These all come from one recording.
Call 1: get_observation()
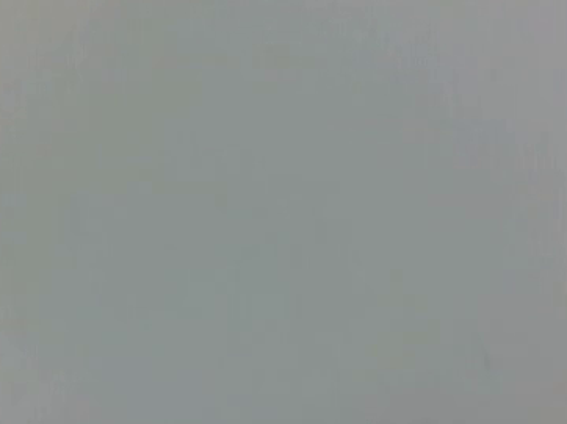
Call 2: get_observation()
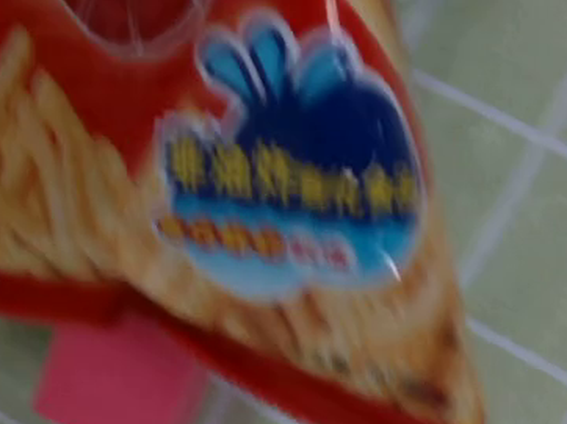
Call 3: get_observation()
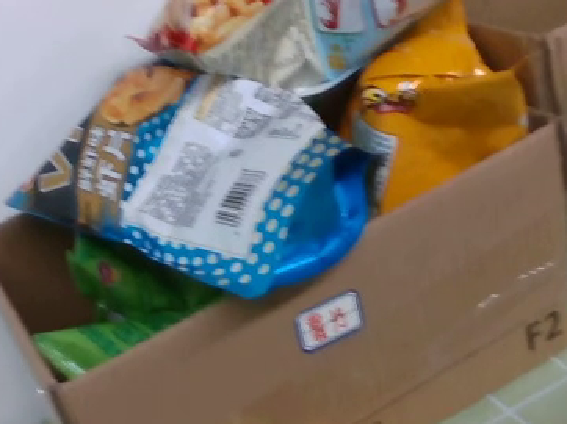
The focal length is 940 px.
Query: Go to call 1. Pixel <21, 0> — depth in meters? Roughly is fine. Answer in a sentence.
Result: The range from the camera to pixel <21, 0> is 0.47m.
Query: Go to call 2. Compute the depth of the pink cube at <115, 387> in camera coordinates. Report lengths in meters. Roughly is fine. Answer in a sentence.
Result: The distance between the lens and the pink cube at <115, 387> is 0.23m.
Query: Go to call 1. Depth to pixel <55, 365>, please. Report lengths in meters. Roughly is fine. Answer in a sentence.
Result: From where the picture was taken, pixel <55, 365> is about 0.50m away.
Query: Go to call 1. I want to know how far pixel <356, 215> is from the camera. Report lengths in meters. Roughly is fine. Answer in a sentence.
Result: Pixel <356, 215> appears at a camera distance of 0.55m.
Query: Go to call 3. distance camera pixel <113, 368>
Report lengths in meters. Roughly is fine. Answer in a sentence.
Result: The distance between the lens and pixel <113, 368> is 0.44m.
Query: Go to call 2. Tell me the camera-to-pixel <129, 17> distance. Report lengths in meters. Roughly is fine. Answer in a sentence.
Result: Pixel <129, 17> has a depth from the camera of 0.18m.
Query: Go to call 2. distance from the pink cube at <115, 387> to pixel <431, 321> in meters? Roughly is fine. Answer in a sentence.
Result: Taking depth into account, the pink cube at <115, 387> and pixel <431, 321> are 0.09m apart.
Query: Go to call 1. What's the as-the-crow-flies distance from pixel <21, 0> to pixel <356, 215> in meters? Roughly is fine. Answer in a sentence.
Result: As the crow flies, pixel <21, 0> to pixel <356, 215> is 0.22m.
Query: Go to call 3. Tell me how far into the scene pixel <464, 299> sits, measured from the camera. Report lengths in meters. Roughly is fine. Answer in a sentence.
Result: The depth of pixel <464, 299> is 0.53m.
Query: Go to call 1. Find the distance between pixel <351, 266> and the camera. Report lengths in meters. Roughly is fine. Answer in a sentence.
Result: The z-distance from the camera to pixel <351, 266> is 0.56m.
